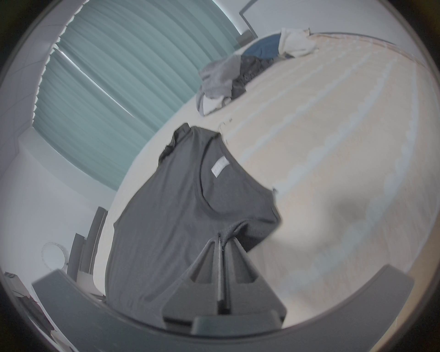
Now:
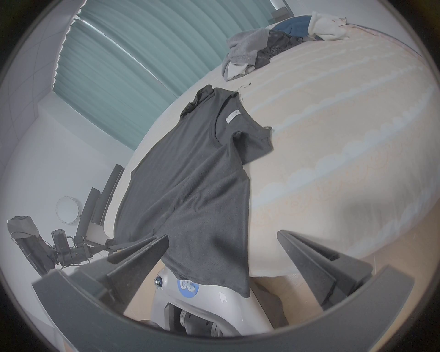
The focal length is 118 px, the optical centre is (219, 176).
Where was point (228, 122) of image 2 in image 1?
[216, 175]
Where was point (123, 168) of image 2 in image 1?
[106, 211]
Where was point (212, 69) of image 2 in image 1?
[185, 101]
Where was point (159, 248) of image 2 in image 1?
on the gripper
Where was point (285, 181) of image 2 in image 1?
[307, 265]
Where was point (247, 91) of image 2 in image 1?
[229, 130]
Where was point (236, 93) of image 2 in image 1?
[218, 133]
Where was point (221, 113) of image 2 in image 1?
[205, 160]
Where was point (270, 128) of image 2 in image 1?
[274, 189]
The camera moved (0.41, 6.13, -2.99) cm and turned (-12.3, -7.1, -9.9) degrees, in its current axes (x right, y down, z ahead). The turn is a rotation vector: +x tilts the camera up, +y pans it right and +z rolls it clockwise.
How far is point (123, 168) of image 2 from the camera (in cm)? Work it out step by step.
Match in image 1: (106, 211)
Lens distortion: too large to triangulate
Depth ~ 194.2 cm
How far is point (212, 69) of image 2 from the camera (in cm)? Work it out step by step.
Match in image 1: (185, 101)
Lens distortion: too large to triangulate
Depth ~ 114.4 cm
